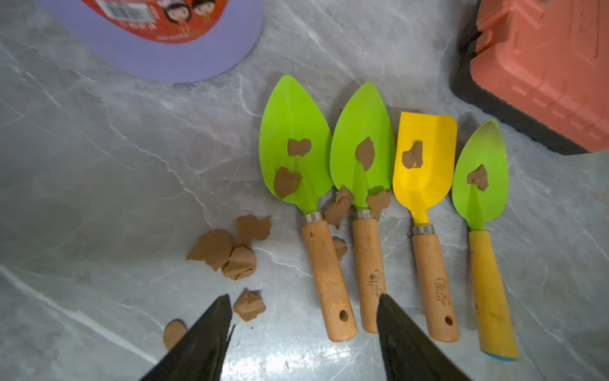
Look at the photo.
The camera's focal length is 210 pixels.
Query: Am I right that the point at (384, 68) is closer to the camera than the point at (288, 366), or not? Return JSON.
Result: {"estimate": false}
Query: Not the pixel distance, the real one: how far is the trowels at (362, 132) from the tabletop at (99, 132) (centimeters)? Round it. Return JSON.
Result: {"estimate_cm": 22}
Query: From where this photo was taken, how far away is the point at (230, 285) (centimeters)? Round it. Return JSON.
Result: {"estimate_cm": 17}
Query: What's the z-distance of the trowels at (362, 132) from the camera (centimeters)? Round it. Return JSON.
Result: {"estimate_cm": 21}
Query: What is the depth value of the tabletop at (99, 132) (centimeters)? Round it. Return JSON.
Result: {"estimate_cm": 16}
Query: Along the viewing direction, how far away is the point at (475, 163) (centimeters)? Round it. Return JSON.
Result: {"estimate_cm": 23}
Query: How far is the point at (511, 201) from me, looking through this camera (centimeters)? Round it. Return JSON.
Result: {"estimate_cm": 25}
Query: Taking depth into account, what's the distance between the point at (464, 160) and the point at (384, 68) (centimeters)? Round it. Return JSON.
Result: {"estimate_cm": 13}
